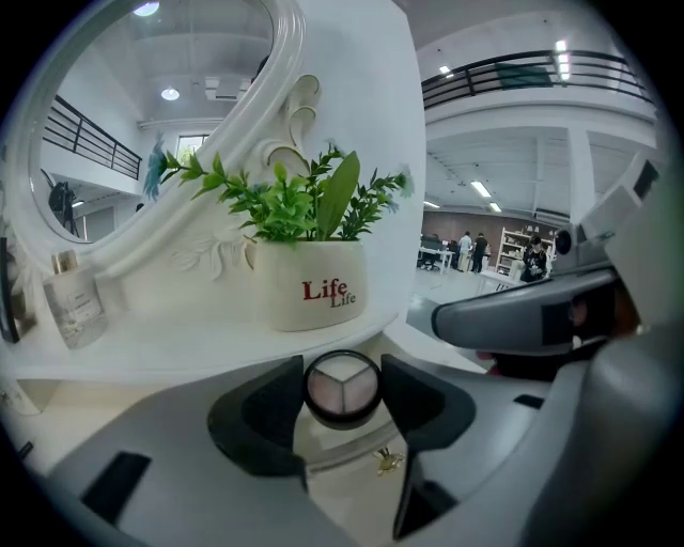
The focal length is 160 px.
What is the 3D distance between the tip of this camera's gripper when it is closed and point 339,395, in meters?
0.035

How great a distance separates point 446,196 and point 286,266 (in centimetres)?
537.0

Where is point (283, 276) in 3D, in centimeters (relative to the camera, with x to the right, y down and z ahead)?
(-4.3, 0.1, 12.0)

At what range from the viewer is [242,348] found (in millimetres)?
112

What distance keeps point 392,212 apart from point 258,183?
0.298 m

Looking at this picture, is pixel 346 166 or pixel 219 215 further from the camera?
pixel 219 215

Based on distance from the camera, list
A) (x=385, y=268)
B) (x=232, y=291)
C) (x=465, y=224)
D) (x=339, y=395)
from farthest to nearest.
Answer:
(x=465, y=224) → (x=385, y=268) → (x=232, y=291) → (x=339, y=395)

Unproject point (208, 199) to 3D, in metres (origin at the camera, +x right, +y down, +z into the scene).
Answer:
(-0.148, -0.086, 0.143)

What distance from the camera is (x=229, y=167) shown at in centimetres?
14.2

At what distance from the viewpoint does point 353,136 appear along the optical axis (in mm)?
252

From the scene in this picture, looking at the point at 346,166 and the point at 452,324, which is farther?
the point at 346,166

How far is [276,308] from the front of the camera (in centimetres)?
12.7

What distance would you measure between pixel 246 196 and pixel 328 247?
0.070 m

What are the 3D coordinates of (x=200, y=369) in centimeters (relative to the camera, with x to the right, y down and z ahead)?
(-10.1, 6.9, 8.5)

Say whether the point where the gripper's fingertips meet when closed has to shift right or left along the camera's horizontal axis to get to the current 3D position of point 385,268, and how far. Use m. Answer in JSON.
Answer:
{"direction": "right", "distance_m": 0.107}

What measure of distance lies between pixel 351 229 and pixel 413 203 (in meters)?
0.341

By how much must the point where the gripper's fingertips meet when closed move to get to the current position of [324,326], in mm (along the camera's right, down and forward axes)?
(-22, -6, 32)

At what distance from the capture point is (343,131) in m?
0.240

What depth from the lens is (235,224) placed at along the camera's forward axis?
0.172 m

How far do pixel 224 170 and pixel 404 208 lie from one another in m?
0.386

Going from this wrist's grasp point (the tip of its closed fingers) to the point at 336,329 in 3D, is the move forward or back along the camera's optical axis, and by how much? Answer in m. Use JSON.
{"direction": "forward", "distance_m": 0.035}

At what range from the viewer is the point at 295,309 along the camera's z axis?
0.418ft

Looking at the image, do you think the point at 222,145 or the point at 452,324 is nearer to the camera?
the point at 452,324

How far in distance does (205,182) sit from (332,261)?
0.101 m

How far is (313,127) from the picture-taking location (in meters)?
0.212

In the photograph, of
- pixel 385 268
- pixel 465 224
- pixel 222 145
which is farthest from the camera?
pixel 465 224

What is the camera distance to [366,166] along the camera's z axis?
287 millimetres
